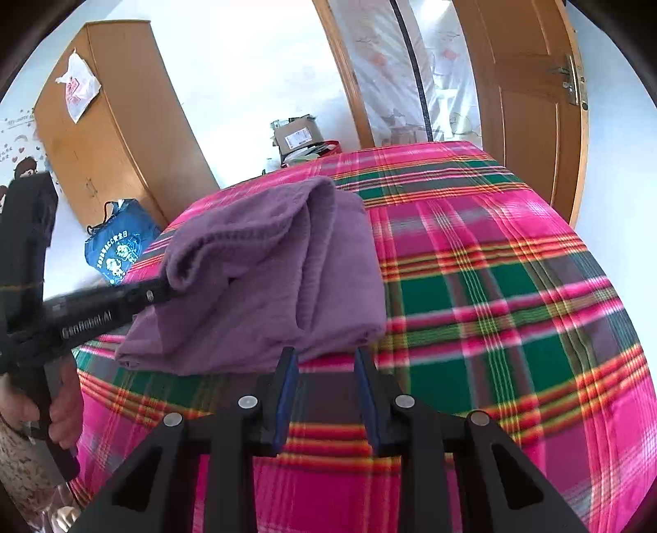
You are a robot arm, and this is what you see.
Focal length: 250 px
Operator: Compared with point 503,204, is point 424,321 closer to the camera? Answer yes or no.
Robot: yes
Operator: For point 477,446 and point 458,131, whose distance to the camera is larger? Reply in plain English.
Robot: When point 477,446 and point 458,131 are compared by camera distance, the farther is point 458,131.
Operator: What's farther from the viewpoint: point 513,281 or point 412,139? Reply in plain English.
Robot: Between point 513,281 and point 412,139, the object deeper in the scene is point 412,139.
Operator: Where along the depth axis is point 248,134, counting from the camera? Answer in m. Reply in plain English.
Robot: Point 248,134 lies at roughly 1.217 metres from the camera.
Operator: How long would a straight line from point 248,134 to point 458,131 be? Answer in m. Reply in plain English.
Robot: Point 458,131 lies at a distance from point 248,134 of about 1.334 metres.
